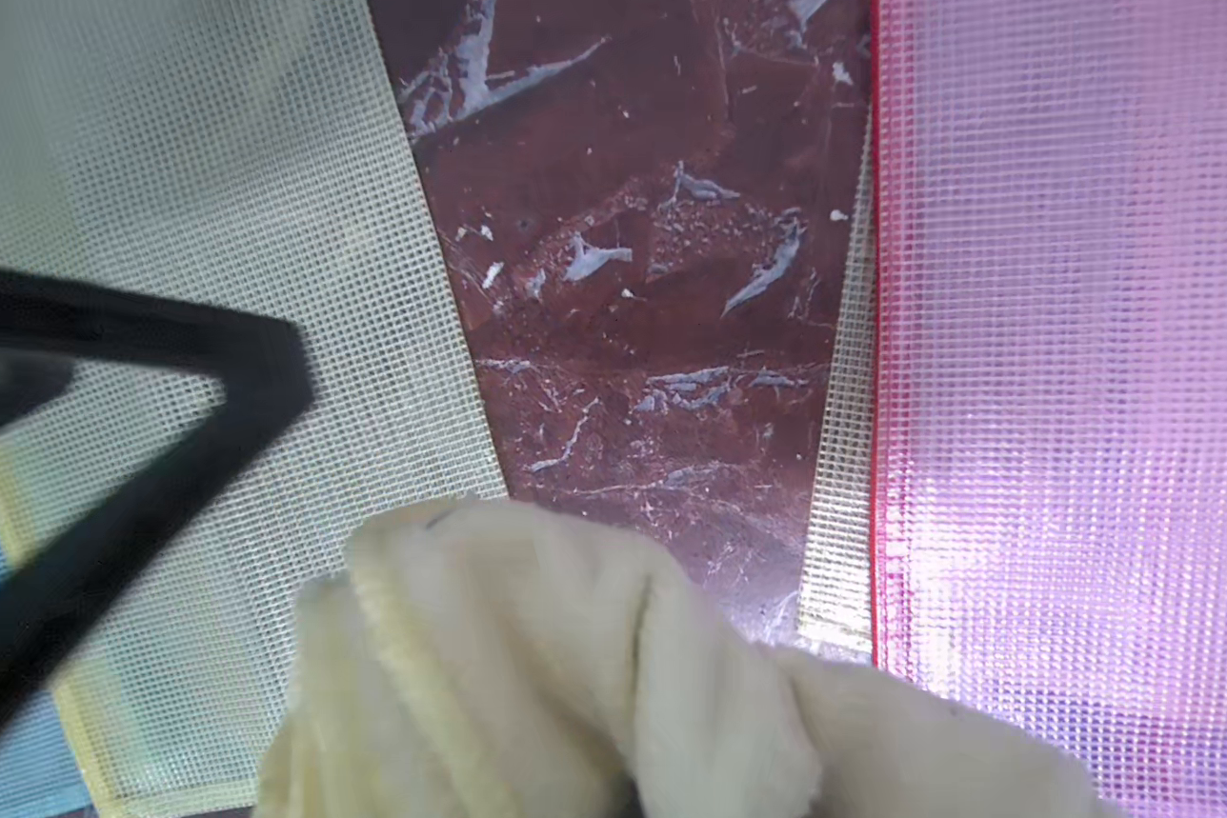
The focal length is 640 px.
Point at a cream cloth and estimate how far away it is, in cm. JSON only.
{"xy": [512, 708], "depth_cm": 8.4}
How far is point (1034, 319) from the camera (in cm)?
20.2
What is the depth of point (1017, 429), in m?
0.21
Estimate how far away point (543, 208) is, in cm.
23.0
